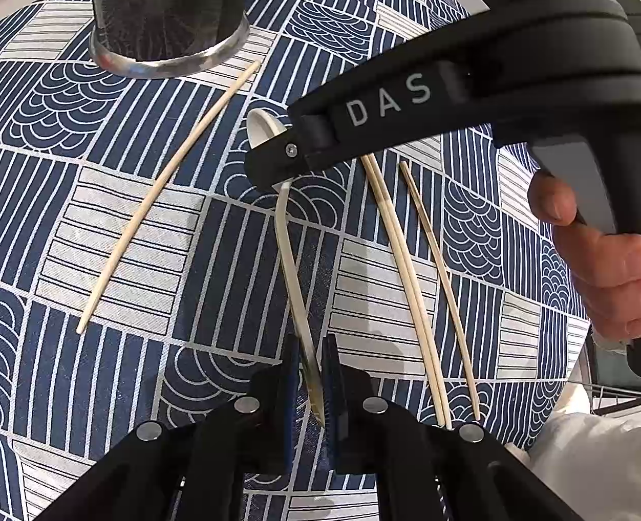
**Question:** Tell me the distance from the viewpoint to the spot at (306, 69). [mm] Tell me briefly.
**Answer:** About 195 millimetres.

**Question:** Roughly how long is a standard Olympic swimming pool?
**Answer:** A standard Olympic swimming pool is 50 metres long.

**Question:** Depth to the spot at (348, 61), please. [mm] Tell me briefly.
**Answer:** 212 millimetres, roughly.

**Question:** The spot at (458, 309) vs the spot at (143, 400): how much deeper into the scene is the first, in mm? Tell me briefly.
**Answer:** Around 84 millimetres deeper.

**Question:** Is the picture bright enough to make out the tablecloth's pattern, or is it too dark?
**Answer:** Bright enough

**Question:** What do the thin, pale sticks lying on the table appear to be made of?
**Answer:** Wood

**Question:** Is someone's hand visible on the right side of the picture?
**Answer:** Yes, a hand is visible at the right edge.

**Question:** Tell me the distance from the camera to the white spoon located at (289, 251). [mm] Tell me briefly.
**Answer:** The depth is 158 millimetres.

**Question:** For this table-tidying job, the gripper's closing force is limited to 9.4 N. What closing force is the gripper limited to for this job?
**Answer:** The gripper's closing force is limited to 9.4 N.

